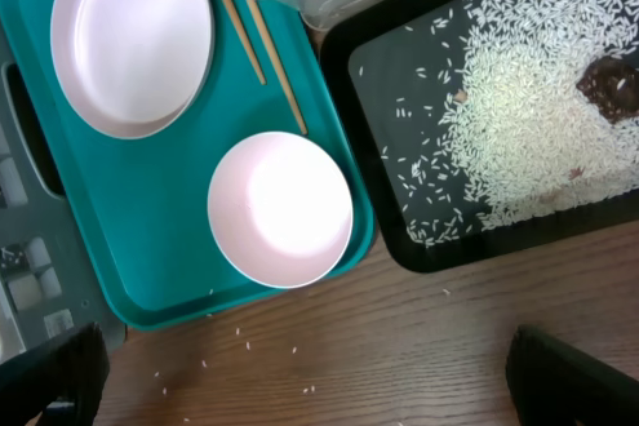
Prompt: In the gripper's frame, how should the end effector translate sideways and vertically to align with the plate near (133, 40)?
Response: Left: 16 centimetres, up: 4 centimetres.

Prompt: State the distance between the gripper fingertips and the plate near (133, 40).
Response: 38 centimetres.

